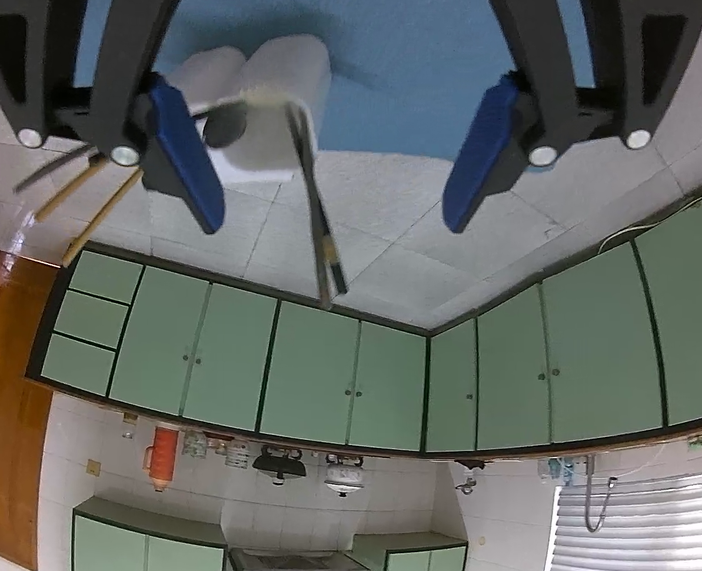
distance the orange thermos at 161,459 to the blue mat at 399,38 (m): 1.75
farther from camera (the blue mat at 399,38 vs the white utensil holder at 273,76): blue mat
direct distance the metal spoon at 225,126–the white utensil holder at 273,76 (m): 0.05
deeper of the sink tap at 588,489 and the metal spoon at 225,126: sink tap
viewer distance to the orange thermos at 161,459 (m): 1.36
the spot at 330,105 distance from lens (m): 0.33
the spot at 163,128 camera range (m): 0.07
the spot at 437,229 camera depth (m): 1.31
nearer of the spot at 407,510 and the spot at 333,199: spot at 333,199
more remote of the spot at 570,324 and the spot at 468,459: spot at 468,459
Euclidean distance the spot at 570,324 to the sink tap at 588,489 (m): 0.80
